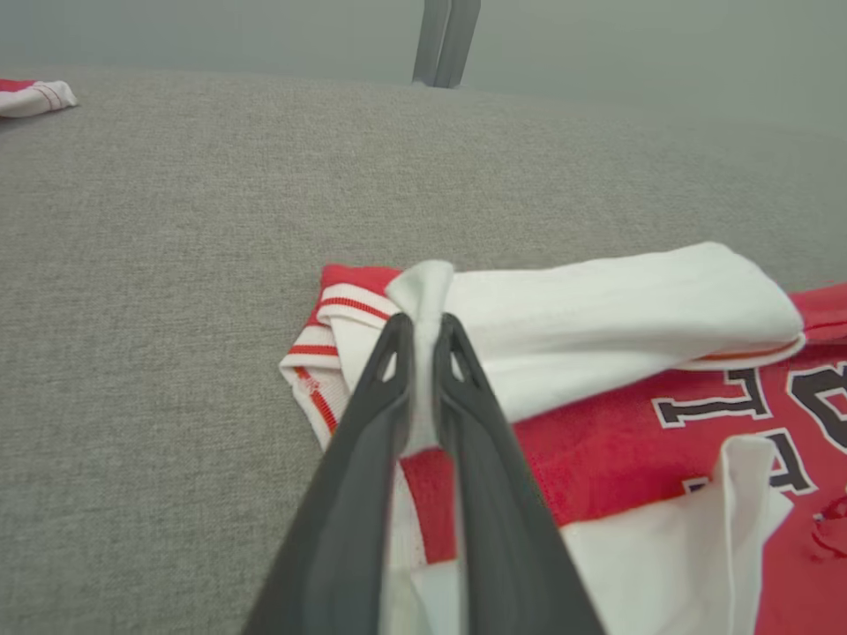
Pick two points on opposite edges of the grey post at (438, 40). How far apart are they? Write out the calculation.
Actual size: about 7.5 cm
Edge pixels: (419, 37), (469, 45)
Size in the image = sqrt((469 - 419)^2 + (45 - 37)^2) = 51 px
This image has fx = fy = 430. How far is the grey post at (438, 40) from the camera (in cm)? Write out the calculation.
Depth = focal length * actual size / size in the image = 430 * 7.5 / 51 = 63.2 cm
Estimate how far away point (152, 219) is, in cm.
19.3
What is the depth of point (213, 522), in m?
0.128
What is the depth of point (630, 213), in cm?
26.2
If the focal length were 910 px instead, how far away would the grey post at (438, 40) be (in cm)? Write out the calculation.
Depth = focal length * actual size / size in the image = 910 * 7.5 / 51 = 133.8 cm
